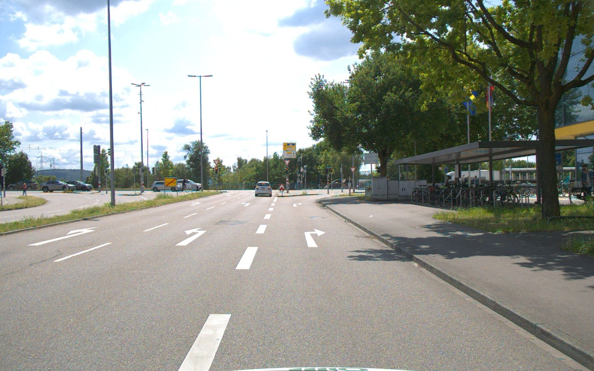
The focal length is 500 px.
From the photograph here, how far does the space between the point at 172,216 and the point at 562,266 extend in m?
17.5

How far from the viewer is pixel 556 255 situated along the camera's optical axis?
9.30m

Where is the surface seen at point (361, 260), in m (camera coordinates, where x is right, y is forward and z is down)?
(1.18, 9.94, 1.49)

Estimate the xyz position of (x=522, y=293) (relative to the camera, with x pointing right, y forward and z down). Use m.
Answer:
(2.86, 6.49, 1.37)

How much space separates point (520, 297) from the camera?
249 inches

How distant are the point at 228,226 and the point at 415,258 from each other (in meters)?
8.90

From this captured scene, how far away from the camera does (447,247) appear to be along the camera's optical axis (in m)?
11.0

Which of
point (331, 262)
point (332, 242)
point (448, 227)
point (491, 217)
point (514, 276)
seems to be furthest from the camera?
point (491, 217)

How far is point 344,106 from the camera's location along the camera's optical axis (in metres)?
36.7

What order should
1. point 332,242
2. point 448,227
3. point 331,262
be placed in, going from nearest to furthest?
1. point 331,262
2. point 332,242
3. point 448,227

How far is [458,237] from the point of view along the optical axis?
40.8ft

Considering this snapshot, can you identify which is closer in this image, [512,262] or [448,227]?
[512,262]

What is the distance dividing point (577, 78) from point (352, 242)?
796cm

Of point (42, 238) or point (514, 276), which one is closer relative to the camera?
point (514, 276)

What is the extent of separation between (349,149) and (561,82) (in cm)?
3108

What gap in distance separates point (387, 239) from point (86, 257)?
7.17 metres

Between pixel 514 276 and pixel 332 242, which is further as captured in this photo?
pixel 332 242

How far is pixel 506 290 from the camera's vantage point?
673 cm

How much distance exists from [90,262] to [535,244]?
9082 mm

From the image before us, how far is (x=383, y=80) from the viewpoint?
3527 cm

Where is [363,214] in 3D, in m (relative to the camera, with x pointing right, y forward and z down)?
(2.76, 22.37, 1.35)

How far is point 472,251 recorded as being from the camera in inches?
402

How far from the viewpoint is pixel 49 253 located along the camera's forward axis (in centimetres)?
1053
